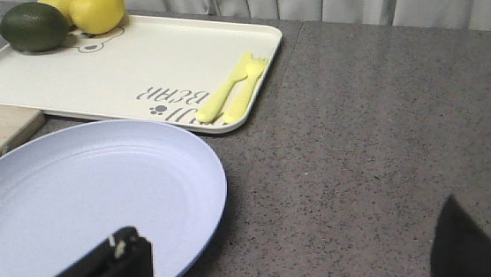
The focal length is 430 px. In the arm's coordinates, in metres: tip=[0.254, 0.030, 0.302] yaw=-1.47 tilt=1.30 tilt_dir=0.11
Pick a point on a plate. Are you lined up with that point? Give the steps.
Plate: pixel (88, 198)
Going straight down, the gripper lands: below the image
Offset right in the image ~ -0.186 m
Offset up in the image ~ 0.212 m
Image right, in the arm's axes = (cos(yaw), sin(yaw)) = (cos(-1.47), sin(-1.47)) = (0.101, -0.995)
Image up, in the arm's axes = (-sin(yaw), cos(yaw)) = (0.995, 0.101)
Move = offset right * image right + offset up * image up = -0.186 * (0.101, -0.995) + 0.212 * (0.995, 0.101) = (0.192, 0.206) m
Target = tip + move = (0.254, 0.030) + (0.192, 0.206) = (0.446, 0.236) m
Distance to move = sqrt(0.192**2 + 0.206**2) = 0.282 m
Lined up (within 0.02 m)? 0.282 >= 0.02, so no
